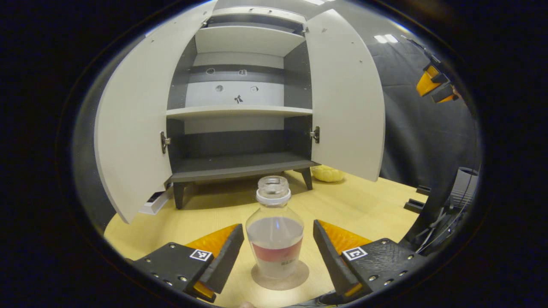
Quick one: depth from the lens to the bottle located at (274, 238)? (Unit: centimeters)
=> 11.3 cm
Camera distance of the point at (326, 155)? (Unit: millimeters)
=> 429 mm
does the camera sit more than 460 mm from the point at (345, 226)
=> no
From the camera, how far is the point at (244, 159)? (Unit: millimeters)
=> 543 mm
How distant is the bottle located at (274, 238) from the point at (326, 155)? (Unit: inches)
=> 14.6 in
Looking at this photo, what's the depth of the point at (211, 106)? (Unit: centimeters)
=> 33.0 cm
